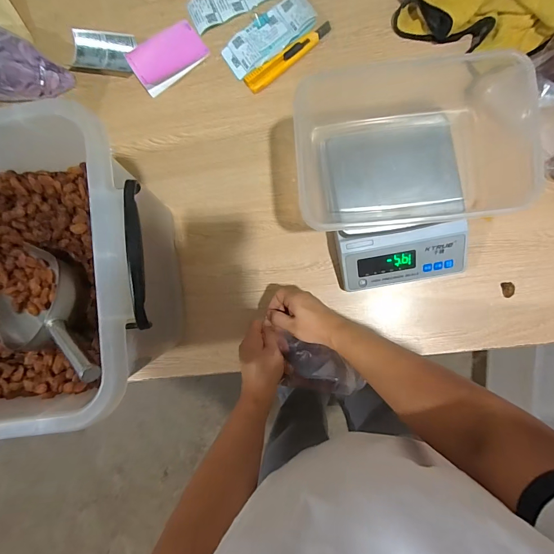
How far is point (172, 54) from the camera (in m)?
0.556
